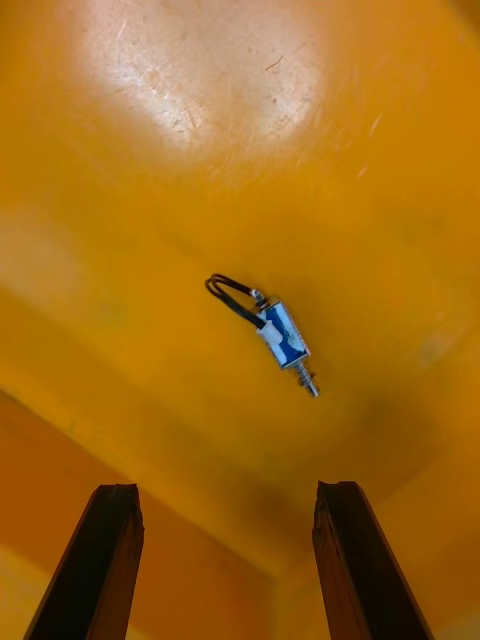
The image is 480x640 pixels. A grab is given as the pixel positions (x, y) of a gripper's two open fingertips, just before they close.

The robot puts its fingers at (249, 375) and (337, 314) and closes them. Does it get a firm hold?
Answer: Yes

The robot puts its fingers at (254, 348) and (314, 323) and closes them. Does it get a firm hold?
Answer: Yes

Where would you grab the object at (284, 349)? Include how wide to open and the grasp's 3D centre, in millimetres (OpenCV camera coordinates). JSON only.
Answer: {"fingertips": [[251, 360], [319, 307]], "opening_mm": 42, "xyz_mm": [26, 12, 188]}

